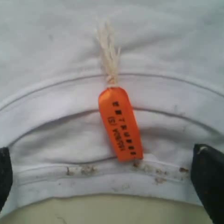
How far does the camera sit from the ribbed collar at [67, 175] (cm)? 13.5cm
the depth at the spot at [76, 51] (cm)? 11.1cm
Depth of the small orange tag at [120, 123] from the viewer (cm)? 10.9cm
Guess how far the spot at [125, 13] is from the lens. Give it in cm. 10.5cm
